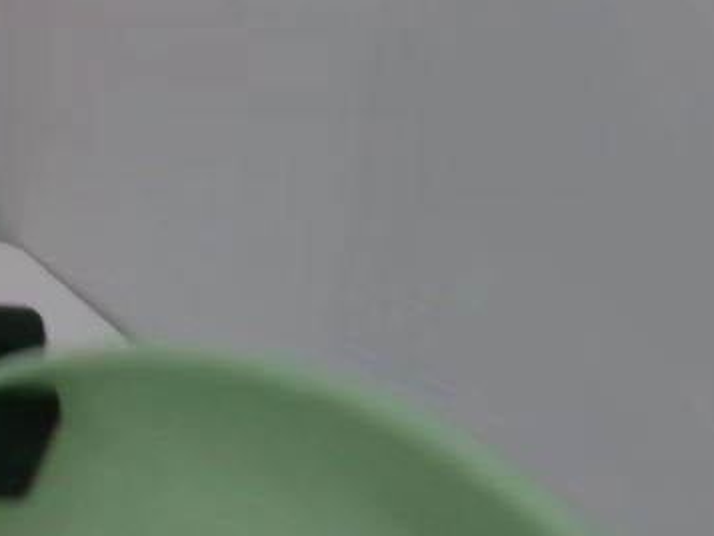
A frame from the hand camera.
I want to know how far pixel 683,141 is from the camera.
1. 668 millimetres
2. 368 millimetres
2
Looking at this photo, is pixel 517,365 farther from the camera than pixel 705,91?
1. No
2. Yes
2
So which is further, pixel 669,337 or pixel 157,71?
1. pixel 157,71
2. pixel 669,337
1
Estimate the real-world distance between pixel 483,183 and pixel 705,91.
1. 99 millimetres
2. 143 millimetres
3. 206 millimetres
1
